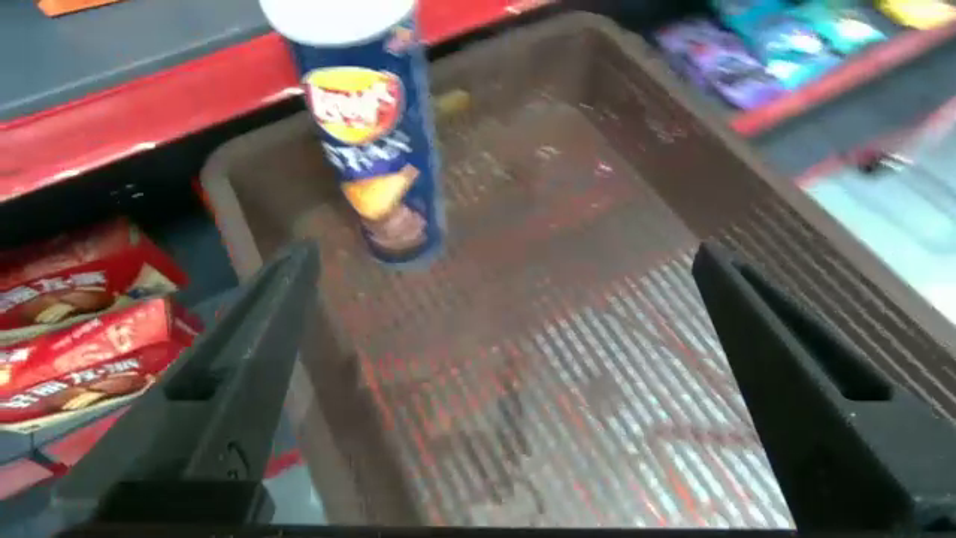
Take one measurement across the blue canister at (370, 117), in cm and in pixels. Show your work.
Actual size ≈ 6.9 cm
Endpoints: (321, 139), (428, 93)
Apparent size = √((428 − 321)² + (139 − 93)²) = 116 px
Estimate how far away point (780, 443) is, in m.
0.088
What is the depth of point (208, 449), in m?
0.069
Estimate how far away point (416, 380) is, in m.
0.376
